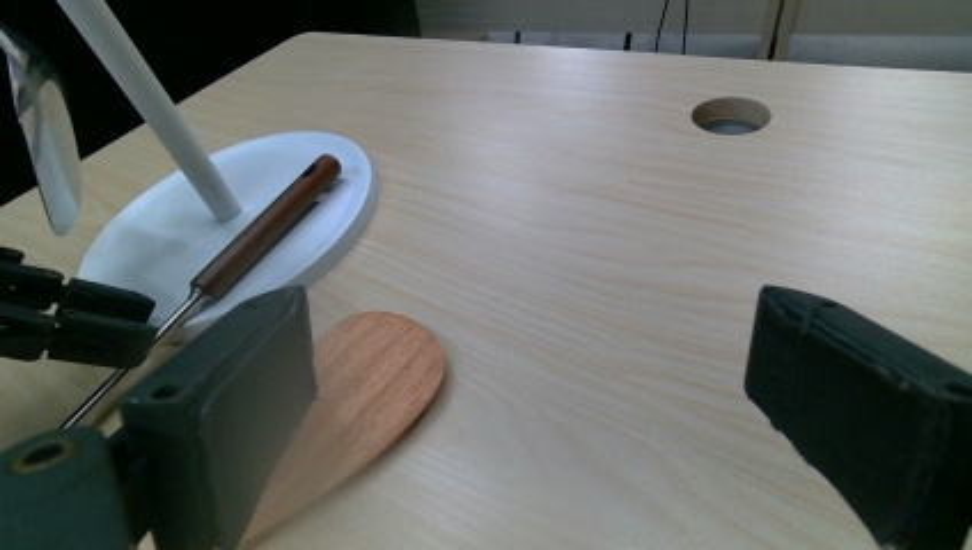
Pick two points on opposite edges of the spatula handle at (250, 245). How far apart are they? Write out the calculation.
Real size ≈ 12.1 cm
Edge pixels: (202, 293), (337, 162)
Apparent size = sqrt((337 - 202)^2 + (293 - 162)^2) = 188 px
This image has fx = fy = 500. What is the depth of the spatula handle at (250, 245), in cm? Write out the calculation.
Distance from the camera = focal length * real size / apparent size = 500 * 12.1 / 188 = 32.2 cm
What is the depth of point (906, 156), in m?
0.277
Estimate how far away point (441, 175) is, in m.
0.352
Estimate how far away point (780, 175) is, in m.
0.286
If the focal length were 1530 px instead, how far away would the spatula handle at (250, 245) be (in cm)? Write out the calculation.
Distance from the camera = focal length * real size / apparent size = 1530 * 12.1 / 188 = 98.5 cm
